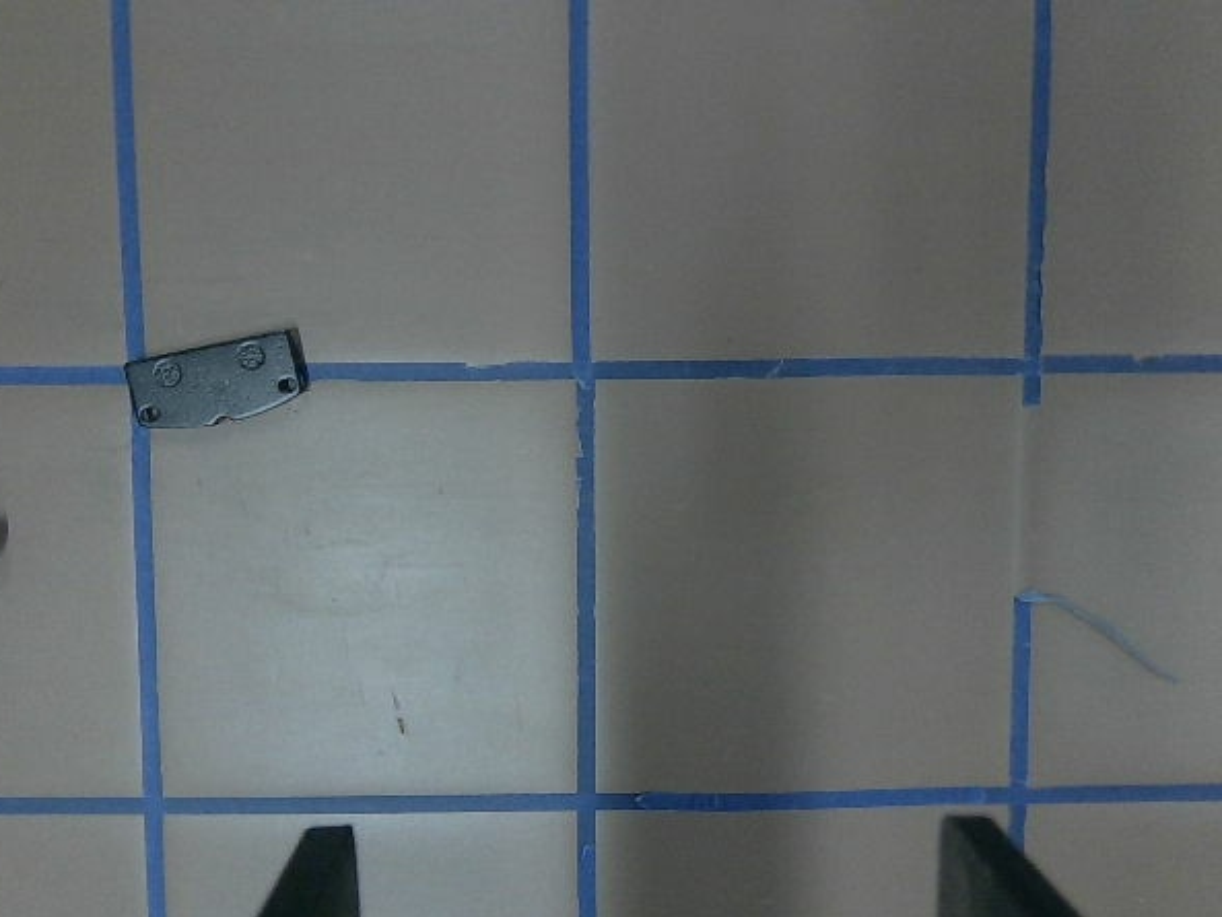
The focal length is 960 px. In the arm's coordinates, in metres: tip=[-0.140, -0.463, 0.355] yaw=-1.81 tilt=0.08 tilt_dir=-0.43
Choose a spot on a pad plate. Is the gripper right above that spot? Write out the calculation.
Pad plate: at (217, 382)
Where the gripper would land: (587, 581)
Offset right in the image ~ -0.193 m
Offset up in the image ~ 0.112 m
Image right, in the arm's axes = (cos(yaw), sin(yaw)) = (cos(-1.81), sin(-1.81)) = (-0.237, -0.972)
Image up, in the arm's axes = (-sin(yaw), cos(yaw)) = (0.972, -0.237)
Move = offset right * image right + offset up * image up = -0.193 * (-0.237, -0.972) + 0.112 * (0.972, -0.237) = (0.155, 0.161) m
New position = tip + move = (-0.140, -0.463) + (0.155, 0.161) = (0.015, -0.302) m
Distance to move = sqrt(0.155**2 + 0.161**2) = 0.223 m
Lined up (within 0.02 m)? 0.223 >= 0.02, so no
